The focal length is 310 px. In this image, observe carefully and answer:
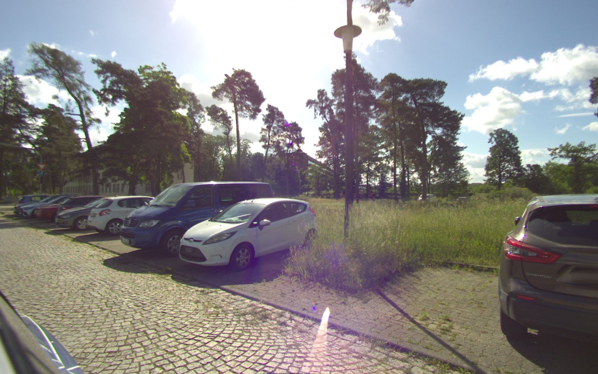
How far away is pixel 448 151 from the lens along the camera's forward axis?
43.9 meters

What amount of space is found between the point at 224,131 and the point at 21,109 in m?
34.8

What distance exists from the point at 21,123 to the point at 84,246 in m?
59.5

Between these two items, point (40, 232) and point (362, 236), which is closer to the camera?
point (362, 236)

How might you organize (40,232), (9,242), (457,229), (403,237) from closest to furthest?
(403,237), (457,229), (9,242), (40,232)

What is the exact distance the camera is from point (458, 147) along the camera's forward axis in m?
44.2

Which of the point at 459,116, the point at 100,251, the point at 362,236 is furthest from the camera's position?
the point at 459,116

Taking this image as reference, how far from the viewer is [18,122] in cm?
5309

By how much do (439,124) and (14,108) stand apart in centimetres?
7057

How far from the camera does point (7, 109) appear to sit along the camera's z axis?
5479cm

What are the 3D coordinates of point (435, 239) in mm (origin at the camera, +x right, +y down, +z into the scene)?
(3554, 1317, 7803)

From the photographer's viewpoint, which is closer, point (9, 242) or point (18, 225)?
point (9, 242)

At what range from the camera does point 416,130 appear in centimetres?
4498

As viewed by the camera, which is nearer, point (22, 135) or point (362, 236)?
point (362, 236)

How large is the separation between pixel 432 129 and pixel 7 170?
230 feet

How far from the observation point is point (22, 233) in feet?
44.2

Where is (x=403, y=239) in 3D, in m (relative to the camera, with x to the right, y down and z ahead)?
(2.69, 1.29, 7.64)

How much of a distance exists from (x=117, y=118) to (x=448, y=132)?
45.2 m

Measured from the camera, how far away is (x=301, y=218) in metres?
8.16

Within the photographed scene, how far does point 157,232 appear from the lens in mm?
7715

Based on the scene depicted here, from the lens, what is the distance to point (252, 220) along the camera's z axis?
6935 millimetres

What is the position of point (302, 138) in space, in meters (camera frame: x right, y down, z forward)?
(1.91, -10.13, 68.75)

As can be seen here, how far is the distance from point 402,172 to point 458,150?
1084cm
